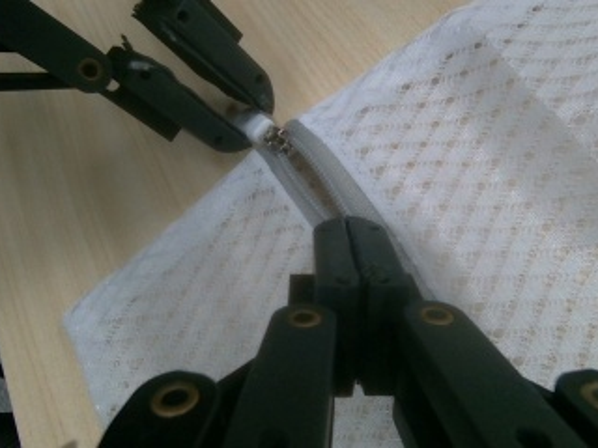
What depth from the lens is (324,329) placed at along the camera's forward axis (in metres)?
0.06

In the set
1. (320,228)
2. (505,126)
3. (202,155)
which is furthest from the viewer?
(202,155)

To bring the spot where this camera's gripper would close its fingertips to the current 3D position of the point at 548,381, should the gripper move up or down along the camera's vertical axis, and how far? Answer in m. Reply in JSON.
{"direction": "down", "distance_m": 0.030}

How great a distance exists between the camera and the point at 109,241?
0.455 feet

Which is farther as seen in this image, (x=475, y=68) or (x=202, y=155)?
(x=202, y=155)

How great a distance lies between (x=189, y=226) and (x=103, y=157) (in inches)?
1.86

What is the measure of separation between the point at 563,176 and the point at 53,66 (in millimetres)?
122

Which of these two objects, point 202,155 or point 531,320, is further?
point 202,155

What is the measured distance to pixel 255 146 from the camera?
0.12 metres

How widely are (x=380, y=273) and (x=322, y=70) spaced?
0.279 ft

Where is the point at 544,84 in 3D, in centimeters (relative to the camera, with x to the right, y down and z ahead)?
(6.7, -3.8, 10.8)

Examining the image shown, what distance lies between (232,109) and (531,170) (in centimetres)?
8.9

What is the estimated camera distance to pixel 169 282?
5.03 inches

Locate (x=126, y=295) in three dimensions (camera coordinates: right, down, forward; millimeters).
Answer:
(-55, 23, 131)

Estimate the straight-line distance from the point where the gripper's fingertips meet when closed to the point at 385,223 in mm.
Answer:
14

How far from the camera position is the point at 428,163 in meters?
0.11

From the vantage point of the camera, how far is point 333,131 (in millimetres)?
122

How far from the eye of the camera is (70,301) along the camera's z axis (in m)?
0.14

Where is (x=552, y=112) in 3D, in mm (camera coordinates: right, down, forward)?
(67, -30, 106)

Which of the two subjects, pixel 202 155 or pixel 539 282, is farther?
pixel 202 155

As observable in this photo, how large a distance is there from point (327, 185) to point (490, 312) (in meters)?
0.05

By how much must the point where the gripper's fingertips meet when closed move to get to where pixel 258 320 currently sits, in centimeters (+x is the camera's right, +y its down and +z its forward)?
(-2.3, 2.1, 0.4)

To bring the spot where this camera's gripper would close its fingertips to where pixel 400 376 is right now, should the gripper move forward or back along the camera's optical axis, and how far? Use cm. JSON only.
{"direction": "back", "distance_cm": 4.5}

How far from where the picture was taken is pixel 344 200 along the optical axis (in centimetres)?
10.1

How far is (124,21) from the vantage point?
16.3 cm

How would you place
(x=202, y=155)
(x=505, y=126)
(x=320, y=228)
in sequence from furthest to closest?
(x=202, y=155), (x=505, y=126), (x=320, y=228)

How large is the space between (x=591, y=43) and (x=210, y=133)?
0.11 m
